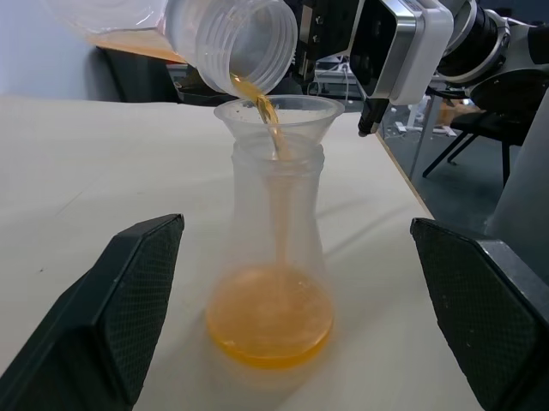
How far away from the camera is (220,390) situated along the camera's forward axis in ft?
0.579

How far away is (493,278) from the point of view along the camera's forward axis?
0.066m

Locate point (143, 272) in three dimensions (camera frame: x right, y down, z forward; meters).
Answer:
(-0.027, 0.014, 0.071)

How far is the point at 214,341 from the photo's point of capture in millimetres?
203

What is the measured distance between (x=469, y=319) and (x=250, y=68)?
144mm

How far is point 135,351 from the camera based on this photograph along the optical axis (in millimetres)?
67

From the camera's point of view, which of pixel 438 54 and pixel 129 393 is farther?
pixel 438 54

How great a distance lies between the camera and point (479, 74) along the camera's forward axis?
280 mm

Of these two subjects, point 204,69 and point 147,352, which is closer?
point 147,352

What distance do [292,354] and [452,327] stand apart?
0.434 ft

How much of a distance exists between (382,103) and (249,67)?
74 mm

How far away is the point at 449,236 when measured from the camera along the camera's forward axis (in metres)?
0.081

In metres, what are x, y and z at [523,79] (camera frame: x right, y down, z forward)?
(0.213, -0.108, 0.284)

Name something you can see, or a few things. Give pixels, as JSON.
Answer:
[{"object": "small clear funnel", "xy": [280, 114]}]

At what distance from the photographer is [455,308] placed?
3.07 inches

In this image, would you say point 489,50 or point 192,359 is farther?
point 489,50

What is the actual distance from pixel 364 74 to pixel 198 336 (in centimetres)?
18.0

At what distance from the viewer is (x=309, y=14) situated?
16.8 cm
